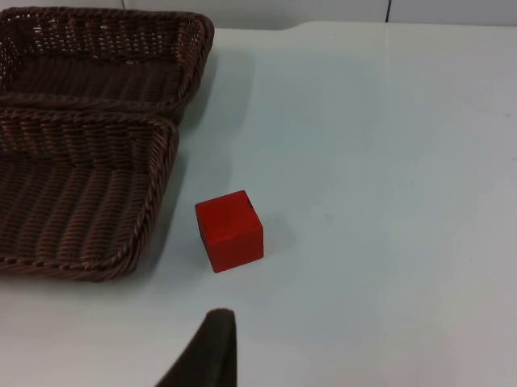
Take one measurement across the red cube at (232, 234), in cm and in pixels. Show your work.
Physical size ≈ 6.7 cm
Edges: (220, 196), (242, 265)
Apparent size = sqrt((242 - 220)^2 + (265 - 196)^2) = 72 px
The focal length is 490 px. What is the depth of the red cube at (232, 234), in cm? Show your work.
Depth = focal length * physical size / apparent size = 490 * 6.7 / 72 = 45.6 cm
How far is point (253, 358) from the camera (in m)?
0.403
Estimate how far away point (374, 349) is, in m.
0.404
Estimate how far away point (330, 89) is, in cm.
62.8
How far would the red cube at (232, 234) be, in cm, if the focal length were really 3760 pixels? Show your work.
Depth = focal length * physical size / apparent size = 3760 * 6.7 / 72 = 349.9 cm
